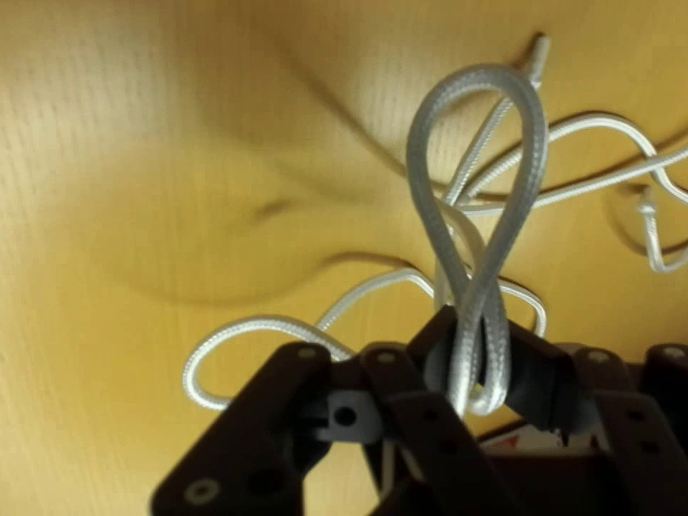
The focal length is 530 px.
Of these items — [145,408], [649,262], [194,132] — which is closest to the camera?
[194,132]

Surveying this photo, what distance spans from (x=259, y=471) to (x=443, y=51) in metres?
0.186

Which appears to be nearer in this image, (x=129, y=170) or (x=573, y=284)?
(x=129, y=170)

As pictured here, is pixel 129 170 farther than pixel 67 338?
No

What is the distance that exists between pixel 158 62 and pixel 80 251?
0.287 feet

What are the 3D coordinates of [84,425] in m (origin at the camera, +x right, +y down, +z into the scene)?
(-0.136, 0.088, 0.281)

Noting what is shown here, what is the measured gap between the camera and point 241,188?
230 millimetres

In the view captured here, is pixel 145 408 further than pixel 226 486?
Yes

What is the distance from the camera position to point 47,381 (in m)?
0.261

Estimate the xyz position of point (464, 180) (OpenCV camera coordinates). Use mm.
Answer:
(56, -36, 241)

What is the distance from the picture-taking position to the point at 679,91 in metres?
0.260

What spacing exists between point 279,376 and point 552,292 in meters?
0.266

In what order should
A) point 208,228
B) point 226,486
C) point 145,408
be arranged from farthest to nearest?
1. point 145,408
2. point 208,228
3. point 226,486

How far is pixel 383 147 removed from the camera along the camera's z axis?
0.235 metres

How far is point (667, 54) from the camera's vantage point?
0.247 meters

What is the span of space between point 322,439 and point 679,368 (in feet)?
0.264

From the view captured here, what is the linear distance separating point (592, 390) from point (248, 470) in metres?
0.069

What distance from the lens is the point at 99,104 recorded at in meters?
0.199

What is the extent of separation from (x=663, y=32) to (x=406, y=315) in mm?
188

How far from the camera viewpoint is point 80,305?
24.3 cm

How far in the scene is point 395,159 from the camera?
0.239 meters

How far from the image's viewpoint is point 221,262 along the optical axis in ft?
0.808

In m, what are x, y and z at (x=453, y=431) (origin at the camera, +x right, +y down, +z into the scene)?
(0.019, 0.031, 0.091)
